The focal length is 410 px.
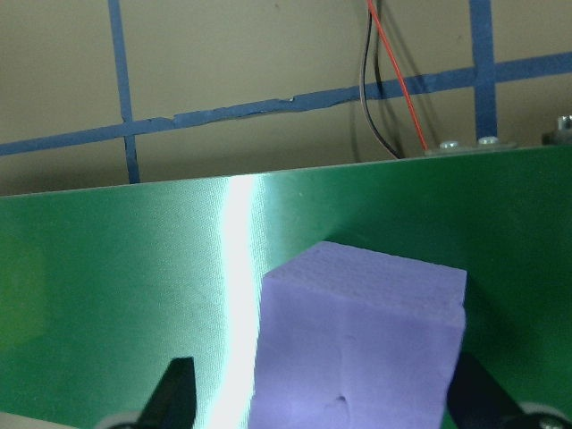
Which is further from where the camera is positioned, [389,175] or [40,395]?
[40,395]

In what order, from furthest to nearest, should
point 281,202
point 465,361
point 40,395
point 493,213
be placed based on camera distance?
point 40,395, point 281,202, point 493,213, point 465,361

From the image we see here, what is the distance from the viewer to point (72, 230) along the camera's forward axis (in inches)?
9.55

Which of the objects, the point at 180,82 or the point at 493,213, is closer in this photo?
the point at 493,213

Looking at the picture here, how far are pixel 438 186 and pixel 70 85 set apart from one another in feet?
0.954

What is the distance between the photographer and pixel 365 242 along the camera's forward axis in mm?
179

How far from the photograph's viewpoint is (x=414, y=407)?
0.399 feet

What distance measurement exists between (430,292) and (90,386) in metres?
0.217

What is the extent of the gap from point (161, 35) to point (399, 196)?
0.687 ft

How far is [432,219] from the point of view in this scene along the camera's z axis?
0.167m

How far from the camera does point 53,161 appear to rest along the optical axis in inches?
13.24

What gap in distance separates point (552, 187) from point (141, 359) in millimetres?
218

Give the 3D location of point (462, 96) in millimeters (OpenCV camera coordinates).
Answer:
(92, -63, 220)

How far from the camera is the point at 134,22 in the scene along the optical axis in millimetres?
290

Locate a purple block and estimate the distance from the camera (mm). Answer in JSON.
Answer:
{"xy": [357, 349], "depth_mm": 125}

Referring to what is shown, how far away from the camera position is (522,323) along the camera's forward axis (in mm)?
160

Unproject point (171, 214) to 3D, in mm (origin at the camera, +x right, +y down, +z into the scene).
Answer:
(-62, 1, 215)

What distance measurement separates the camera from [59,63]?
12.63 inches
